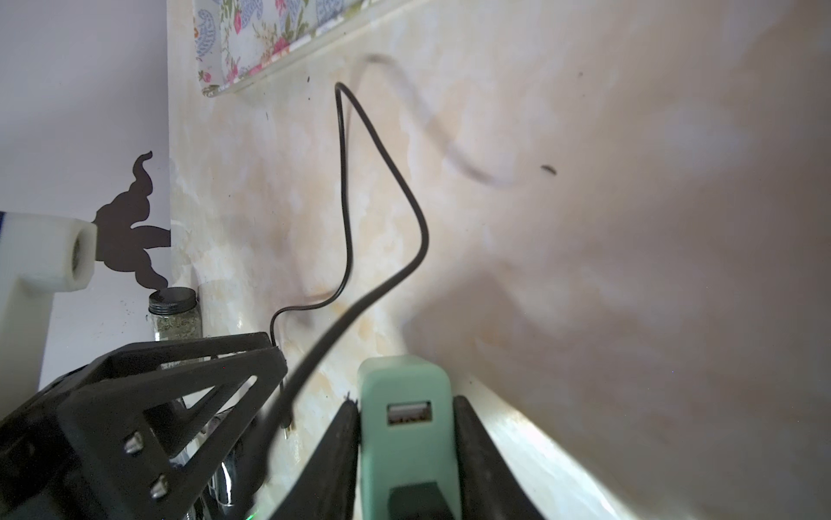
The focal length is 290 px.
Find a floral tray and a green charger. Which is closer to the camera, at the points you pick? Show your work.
Floral tray: at (249, 35), depth ≈ 19.3 cm
Green charger: at (408, 436), depth ≈ 8.2 cm
Depths: 8.2 < 19.3
Closer: green charger
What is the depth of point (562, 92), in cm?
8.2
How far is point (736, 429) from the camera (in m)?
0.07
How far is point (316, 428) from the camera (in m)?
0.19
